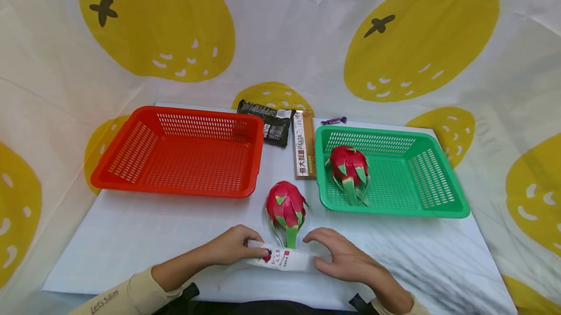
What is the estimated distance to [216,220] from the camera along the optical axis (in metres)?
0.51

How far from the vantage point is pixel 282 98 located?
0.68m

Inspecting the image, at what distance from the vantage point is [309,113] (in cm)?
70.6

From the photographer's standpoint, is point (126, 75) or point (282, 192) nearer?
point (282, 192)

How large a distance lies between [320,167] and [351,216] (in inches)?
7.05

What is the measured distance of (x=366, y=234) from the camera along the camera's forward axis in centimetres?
52.0

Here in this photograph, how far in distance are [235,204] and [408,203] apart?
0.48 m

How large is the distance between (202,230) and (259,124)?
33.0cm

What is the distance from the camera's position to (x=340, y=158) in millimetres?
533

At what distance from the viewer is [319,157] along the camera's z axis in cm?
50.1

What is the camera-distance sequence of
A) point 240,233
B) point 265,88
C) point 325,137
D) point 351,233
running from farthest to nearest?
1. point 265,88
2. point 325,137
3. point 351,233
4. point 240,233

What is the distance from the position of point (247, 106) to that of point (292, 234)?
46.2 cm

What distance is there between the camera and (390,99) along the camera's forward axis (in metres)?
0.65

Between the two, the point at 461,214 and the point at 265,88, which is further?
the point at 265,88

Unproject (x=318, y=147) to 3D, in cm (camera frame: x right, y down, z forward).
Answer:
(9.7, -2.6, 53.1)

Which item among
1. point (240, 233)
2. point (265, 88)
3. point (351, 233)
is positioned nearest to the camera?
point (240, 233)

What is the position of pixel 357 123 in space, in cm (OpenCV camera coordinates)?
(27.8, -13.5, 74.1)

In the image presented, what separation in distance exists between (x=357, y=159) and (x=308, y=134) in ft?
0.60

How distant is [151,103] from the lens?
27.72 inches

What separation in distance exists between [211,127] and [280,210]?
37.4 centimetres

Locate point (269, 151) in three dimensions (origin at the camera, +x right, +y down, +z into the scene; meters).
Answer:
(-0.039, -0.020, 0.639)

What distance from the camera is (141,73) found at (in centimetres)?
61.3

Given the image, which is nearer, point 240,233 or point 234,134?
point 240,233
